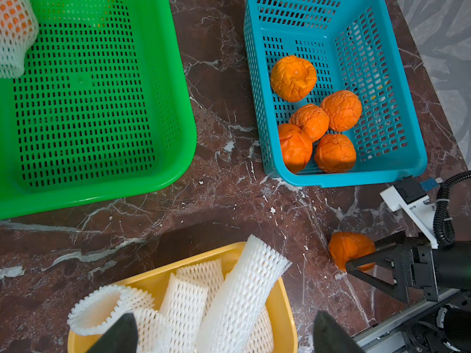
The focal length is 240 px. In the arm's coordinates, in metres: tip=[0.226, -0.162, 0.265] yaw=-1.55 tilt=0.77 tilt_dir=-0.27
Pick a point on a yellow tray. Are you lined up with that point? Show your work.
Yellow tray: pixel (284, 346)
Where the gripper would land, going straight down: (178, 281)
Gap right in the picture ~ 0.137 m
Gap up in the picture ~ -0.077 m
Picture right, in the arm's axes = (cos(yaw), sin(yaw)) = (cos(-1.55), sin(-1.55)) = (0.021, -1.000)
Picture up, in the arm's axes = (-sin(yaw), cos(yaw)) = (1.000, 0.021)
Move = gap right * picture right + gap up * picture up = 0.137 * (0.021, -1.000) + (-0.077) * (1.000, 0.021) = (-0.074, -0.139) m
Goal = tip + move = (0.226, -0.162) + (-0.074, -0.139) = (0.152, -0.301) m
Distance to move = sqrt((-0.074)**2 + (-0.139)**2) = 0.157 m
Lined up (within 0.02 m)? 0.157 >= 0.02, so no
